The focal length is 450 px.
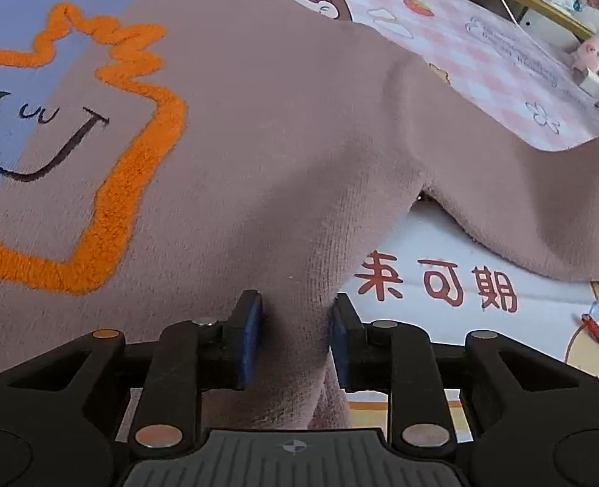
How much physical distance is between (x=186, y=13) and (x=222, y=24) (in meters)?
0.02

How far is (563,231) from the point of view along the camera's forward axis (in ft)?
0.83

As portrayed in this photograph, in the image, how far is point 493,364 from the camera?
0.08 meters

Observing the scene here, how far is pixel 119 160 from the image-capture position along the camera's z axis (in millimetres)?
171

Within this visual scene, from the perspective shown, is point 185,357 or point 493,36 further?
point 493,36

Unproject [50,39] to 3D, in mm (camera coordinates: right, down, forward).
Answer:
(-133, -106, 198)

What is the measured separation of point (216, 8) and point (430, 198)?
17.5 centimetres

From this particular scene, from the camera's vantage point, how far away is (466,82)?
1.184ft

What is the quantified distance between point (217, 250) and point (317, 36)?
167mm

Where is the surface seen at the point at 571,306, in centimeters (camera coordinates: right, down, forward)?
(16.8, 4.2, 24.4)

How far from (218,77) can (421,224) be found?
132mm

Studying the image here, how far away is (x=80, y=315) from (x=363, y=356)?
0.298ft

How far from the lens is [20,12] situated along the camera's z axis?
20.0cm

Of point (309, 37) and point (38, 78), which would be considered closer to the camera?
point (38, 78)

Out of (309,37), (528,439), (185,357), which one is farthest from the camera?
(309,37)

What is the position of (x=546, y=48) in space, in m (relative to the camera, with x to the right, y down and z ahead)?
(0.351, -0.265, 0.530)

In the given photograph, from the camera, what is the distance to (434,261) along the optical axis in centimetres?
22.7

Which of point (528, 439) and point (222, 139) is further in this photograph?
point (222, 139)

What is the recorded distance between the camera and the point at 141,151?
177 mm

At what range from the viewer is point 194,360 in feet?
0.27

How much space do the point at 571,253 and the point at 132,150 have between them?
0.26 meters

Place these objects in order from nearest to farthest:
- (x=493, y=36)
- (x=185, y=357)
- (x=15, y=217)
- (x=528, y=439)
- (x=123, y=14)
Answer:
(x=528, y=439) < (x=185, y=357) < (x=15, y=217) < (x=123, y=14) < (x=493, y=36)

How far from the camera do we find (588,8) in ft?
1.82
